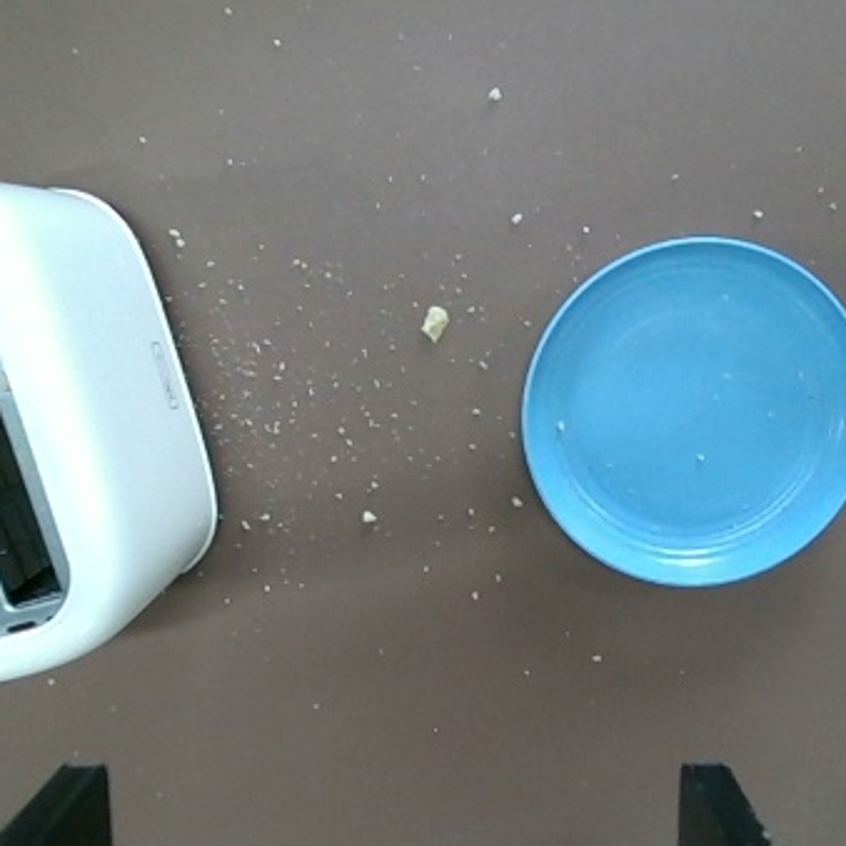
If I nudge the toaster horizontally to increase its separation from the gripper, does it move left or right?
Answer: Left.
Moving the toaster away from the photo's centre by pushing: which side is the pusher on, right or left?
Answer: Right.
Suppose the blue plate located at [697, 390] gets nudged to the left in the picture; would it end up more centred?
Answer: Yes.
